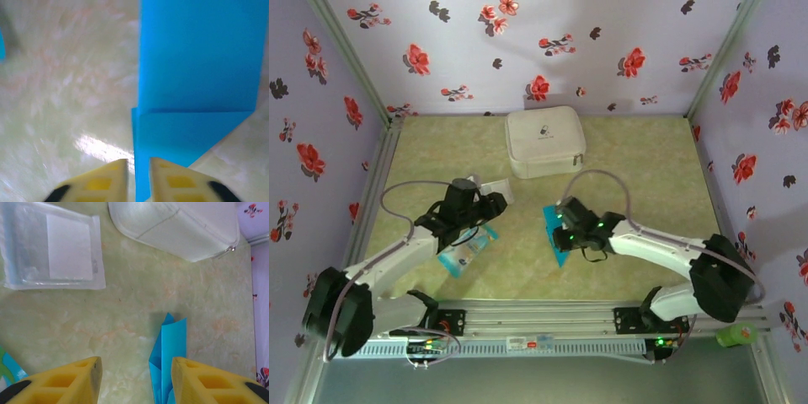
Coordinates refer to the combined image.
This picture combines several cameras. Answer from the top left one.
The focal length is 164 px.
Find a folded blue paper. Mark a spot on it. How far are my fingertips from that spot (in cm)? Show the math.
Where the fingertips would meet: at (138, 165), depth ≈ 9.3 cm
Folded blue paper: at (202, 63), depth ≈ 13.6 cm
Forward = object depth − fingertip depth = 13.6 − 9.3 = 4.3 cm
Right of the fingertips ≈ 5.4 cm
Down from the fingertips ≈ -6.8 cm
Straight-line distance = √(forward² + right² + down²) = √(4.3² + 5.4² + (-6.8)²) = 9.7 cm
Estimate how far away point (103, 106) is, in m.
0.170
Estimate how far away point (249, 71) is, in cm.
13.4
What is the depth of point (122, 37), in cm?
16.4
